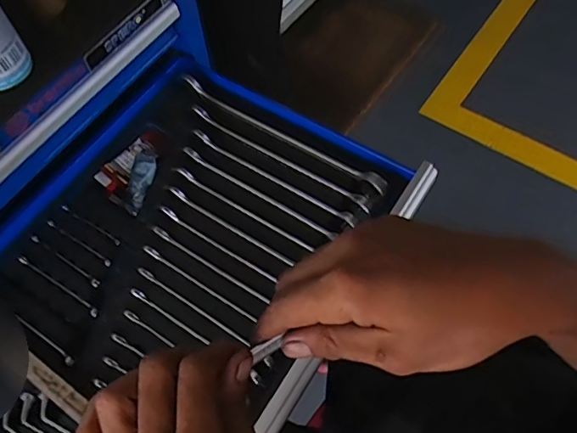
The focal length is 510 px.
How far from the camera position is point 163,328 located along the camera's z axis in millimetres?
575

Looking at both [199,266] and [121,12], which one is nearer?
[199,266]

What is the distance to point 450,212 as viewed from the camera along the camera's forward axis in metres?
1.785

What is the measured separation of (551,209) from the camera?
167.7 cm

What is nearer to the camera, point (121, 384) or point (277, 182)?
point (121, 384)

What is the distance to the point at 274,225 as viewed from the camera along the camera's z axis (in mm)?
633

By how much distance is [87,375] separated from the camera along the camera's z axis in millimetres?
551

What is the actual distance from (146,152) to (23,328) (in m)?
0.268

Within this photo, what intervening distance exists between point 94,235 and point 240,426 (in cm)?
43.6

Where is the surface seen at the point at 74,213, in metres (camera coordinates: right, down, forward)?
(-0.280, -0.004, 0.666)

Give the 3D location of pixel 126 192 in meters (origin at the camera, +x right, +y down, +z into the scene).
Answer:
(-0.214, -0.032, 0.675)

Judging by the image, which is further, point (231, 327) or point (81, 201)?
point (81, 201)

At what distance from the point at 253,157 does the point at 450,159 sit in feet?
3.870

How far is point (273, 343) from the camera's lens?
0.302 meters

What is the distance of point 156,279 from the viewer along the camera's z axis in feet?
1.982

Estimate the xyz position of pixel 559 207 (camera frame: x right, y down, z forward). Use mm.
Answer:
(890, -29, 1673)

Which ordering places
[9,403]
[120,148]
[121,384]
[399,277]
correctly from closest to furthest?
[399,277] < [121,384] < [9,403] < [120,148]

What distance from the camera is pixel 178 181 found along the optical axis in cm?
66.3

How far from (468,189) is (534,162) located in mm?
241

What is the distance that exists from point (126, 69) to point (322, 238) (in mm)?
355

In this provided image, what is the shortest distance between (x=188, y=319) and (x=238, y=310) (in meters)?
0.058

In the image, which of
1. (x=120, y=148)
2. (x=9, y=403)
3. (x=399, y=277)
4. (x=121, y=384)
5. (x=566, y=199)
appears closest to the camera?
(x=399, y=277)

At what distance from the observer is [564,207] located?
65.52 inches
